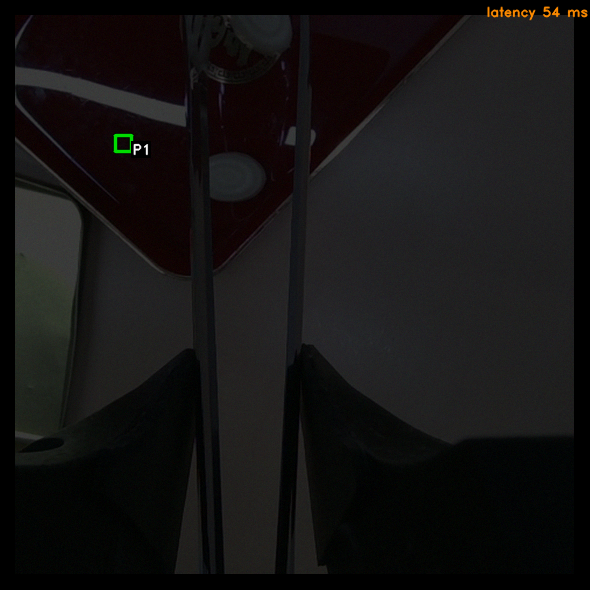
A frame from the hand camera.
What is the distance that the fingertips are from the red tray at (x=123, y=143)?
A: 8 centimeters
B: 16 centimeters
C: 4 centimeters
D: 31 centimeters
B
